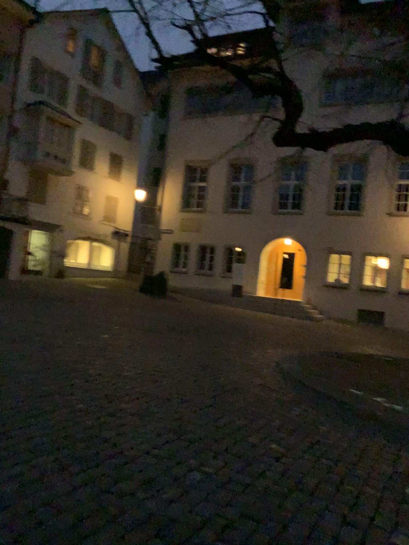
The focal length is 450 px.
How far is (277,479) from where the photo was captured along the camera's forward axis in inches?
115

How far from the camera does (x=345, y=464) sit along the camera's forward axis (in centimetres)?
327

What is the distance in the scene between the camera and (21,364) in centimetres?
497

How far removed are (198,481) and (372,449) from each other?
1629mm

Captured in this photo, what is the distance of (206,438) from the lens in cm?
350

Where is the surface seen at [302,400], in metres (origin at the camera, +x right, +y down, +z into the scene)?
(1.07, 1.45, 4.93)

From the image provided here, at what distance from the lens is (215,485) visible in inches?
108

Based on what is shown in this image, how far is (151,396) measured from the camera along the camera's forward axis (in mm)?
4445

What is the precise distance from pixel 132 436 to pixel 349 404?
262 cm

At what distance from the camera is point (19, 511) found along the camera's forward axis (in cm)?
226

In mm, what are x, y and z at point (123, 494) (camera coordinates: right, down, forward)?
(-447, 1269, 2533)

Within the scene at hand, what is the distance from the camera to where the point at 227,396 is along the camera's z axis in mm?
4781

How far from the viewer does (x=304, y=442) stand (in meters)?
3.64

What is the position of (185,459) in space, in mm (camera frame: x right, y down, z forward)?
(-124, 1305, 3064)
